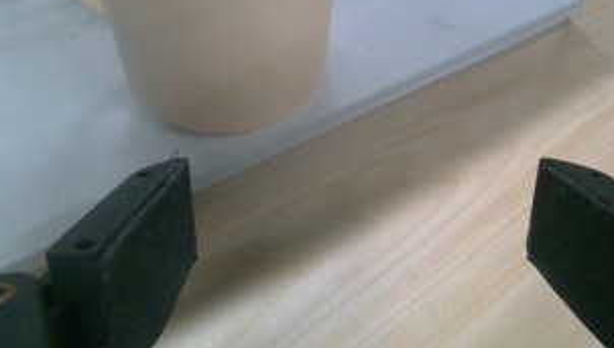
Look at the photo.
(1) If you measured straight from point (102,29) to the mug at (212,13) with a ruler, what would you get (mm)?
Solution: 106 mm.
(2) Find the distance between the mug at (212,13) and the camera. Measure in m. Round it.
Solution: 0.13 m.
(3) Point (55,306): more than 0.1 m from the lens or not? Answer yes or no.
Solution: No.
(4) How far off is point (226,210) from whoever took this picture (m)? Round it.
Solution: 0.18 m.
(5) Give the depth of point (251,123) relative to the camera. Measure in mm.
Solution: 176 mm.
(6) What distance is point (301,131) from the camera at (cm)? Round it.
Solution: 19 cm.
